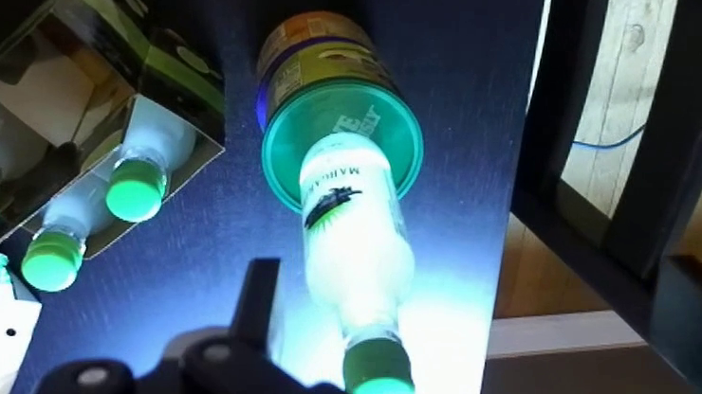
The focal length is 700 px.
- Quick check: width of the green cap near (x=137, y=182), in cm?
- Somewhere near 2.5 cm.
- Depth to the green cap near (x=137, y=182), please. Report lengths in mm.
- Approximately 323 mm.
